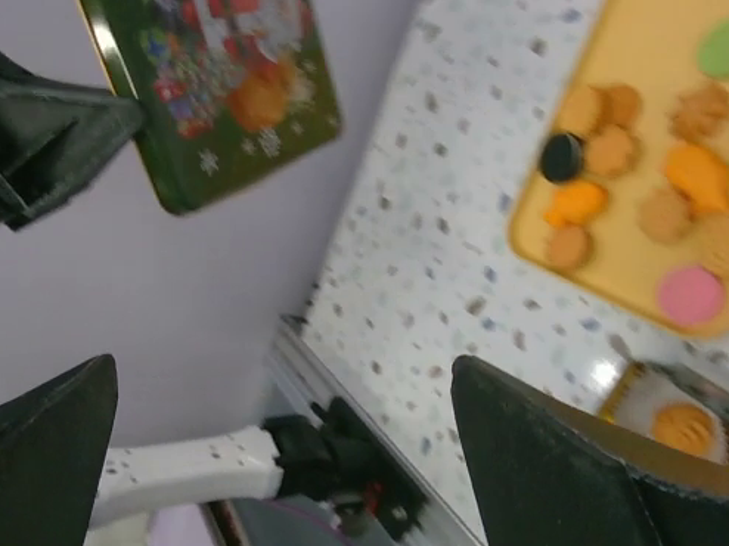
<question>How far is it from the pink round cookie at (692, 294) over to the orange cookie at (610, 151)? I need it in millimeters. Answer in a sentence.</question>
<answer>Measured point to point, the pink round cookie at (692, 294) and the orange cookie at (610, 151) are 136 millimeters apart.</answer>
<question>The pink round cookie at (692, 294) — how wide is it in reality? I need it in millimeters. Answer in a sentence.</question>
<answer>For the pink round cookie at (692, 294), the width is 43 millimeters.</answer>
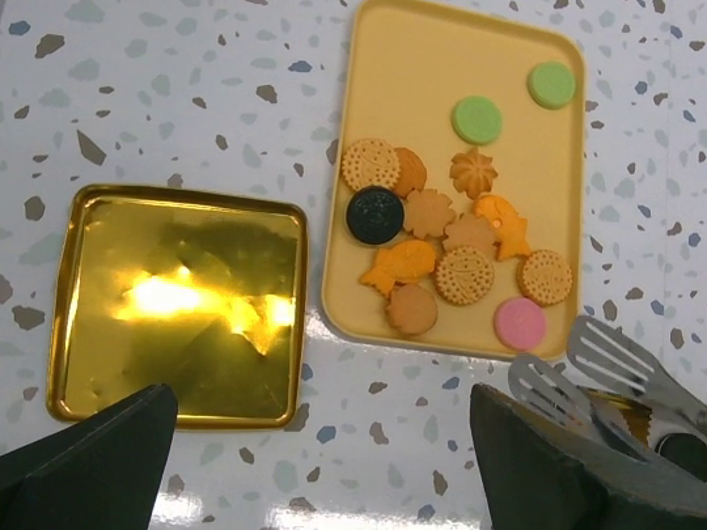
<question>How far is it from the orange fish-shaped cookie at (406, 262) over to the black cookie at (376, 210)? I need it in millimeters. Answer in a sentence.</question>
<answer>Measured point to point, the orange fish-shaped cookie at (406, 262) and the black cookie at (376, 210) are 47 millimeters apart.</answer>
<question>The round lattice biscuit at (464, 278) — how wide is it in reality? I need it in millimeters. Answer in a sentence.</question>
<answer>For the round lattice biscuit at (464, 278), the width is 48 millimeters.</answer>
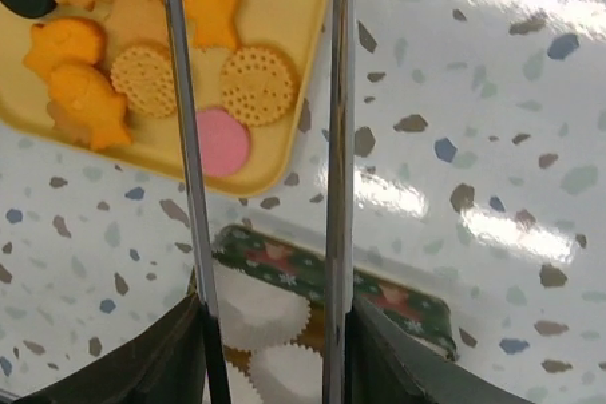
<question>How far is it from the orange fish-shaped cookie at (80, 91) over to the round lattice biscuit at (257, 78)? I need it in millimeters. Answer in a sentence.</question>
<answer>Measured point to point, the orange fish-shaped cookie at (80, 91) and the round lattice biscuit at (257, 78) are 108 millimeters apart.</answer>
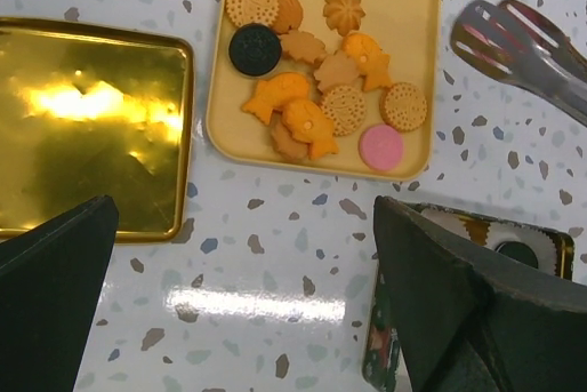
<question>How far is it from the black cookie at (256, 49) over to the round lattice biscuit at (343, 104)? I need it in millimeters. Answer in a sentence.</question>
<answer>Measured point to point, the black cookie at (256, 49) and the round lattice biscuit at (343, 104) are 93 millimeters apart.</answer>
